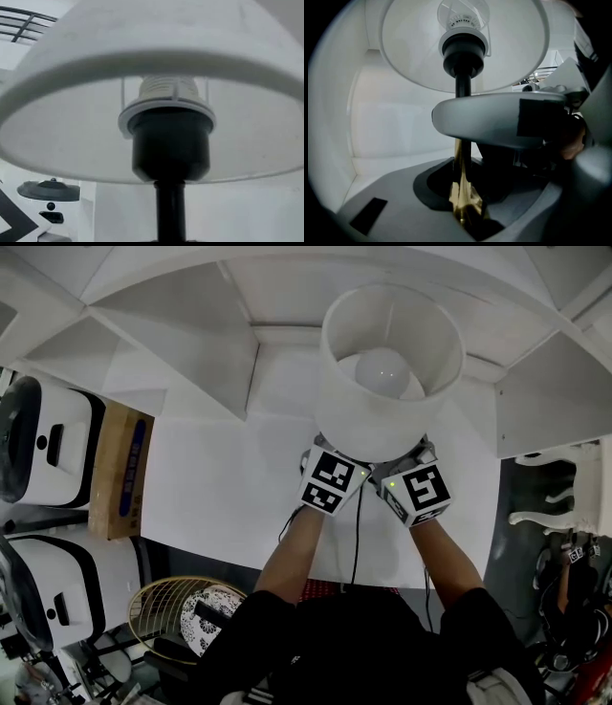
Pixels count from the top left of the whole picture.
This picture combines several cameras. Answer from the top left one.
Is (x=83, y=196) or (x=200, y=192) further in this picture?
(x=83, y=196)

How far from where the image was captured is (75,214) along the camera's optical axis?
892 millimetres

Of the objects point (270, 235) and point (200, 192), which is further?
point (200, 192)

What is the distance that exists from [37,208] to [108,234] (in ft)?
2.874

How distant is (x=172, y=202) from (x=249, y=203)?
0.268 meters

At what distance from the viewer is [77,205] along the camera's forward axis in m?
0.931

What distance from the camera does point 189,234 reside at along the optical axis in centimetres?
33.7

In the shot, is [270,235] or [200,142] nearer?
[200,142]

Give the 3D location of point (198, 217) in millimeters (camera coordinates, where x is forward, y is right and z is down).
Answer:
(335, 118, 245)

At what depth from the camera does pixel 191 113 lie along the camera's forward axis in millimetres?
99

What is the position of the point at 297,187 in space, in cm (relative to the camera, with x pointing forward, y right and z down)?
(18.4, 25.0, 9.9)

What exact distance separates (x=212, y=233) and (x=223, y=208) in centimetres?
7.1

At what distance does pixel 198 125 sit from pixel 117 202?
300 millimetres

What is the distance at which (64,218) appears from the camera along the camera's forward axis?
33.08 inches

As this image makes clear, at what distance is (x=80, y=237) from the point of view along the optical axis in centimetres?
43.9

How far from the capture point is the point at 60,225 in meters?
0.813

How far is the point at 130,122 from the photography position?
108mm
